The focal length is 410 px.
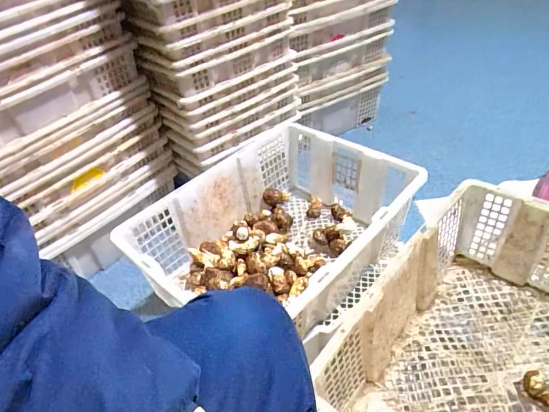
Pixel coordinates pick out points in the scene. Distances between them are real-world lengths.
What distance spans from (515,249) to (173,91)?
2.595 feet

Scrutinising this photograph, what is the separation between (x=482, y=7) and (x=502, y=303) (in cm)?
113.9

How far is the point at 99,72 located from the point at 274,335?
78.2 cm

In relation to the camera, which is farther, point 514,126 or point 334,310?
point 514,126

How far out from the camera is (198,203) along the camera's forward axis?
79.7 cm

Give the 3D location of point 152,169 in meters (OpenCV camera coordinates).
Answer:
(-0.321, -0.095, 1.072)

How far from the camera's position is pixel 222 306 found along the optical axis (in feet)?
1.222

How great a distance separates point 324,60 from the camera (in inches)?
49.20

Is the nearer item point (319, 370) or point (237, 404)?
point (237, 404)

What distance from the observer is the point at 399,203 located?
2.219 feet

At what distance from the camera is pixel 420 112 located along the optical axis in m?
1.436

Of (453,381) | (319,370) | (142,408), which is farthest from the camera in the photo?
(453,381)

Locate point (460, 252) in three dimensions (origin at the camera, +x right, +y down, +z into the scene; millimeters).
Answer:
(346, 87, 754)

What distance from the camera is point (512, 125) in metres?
1.313

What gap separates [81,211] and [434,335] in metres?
0.795

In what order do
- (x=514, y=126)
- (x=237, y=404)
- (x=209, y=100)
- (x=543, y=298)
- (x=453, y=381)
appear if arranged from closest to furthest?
(x=237, y=404) → (x=453, y=381) → (x=543, y=298) → (x=209, y=100) → (x=514, y=126)

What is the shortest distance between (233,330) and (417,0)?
1.767m

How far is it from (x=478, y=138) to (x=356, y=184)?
2.225ft

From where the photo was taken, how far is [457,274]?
2.388 ft

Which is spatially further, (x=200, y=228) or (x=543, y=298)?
(x=200, y=228)

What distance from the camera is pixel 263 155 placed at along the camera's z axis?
0.914 meters

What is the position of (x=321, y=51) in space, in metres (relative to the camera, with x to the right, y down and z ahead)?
(0.143, -0.466, 1.229)

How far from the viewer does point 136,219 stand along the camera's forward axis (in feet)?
2.349
